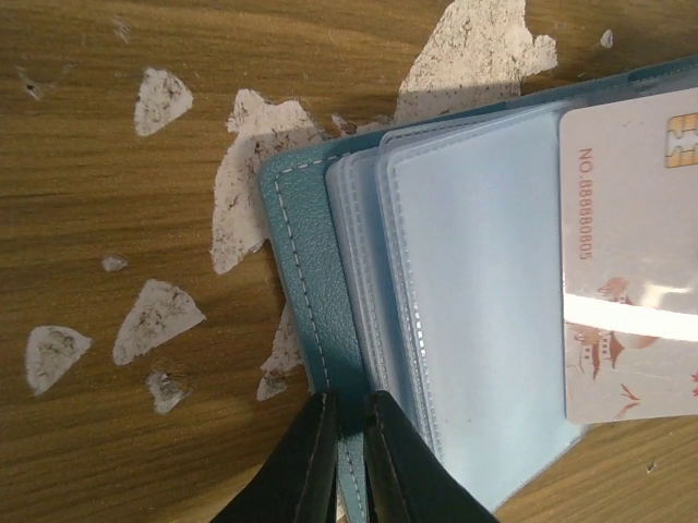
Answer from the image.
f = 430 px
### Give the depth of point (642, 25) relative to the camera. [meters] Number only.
0.114

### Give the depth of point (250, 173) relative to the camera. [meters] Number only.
0.080

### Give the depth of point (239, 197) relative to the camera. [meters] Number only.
0.080

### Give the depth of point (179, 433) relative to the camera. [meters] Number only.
0.085

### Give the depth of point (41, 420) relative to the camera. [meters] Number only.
0.074

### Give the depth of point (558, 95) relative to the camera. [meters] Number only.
0.100

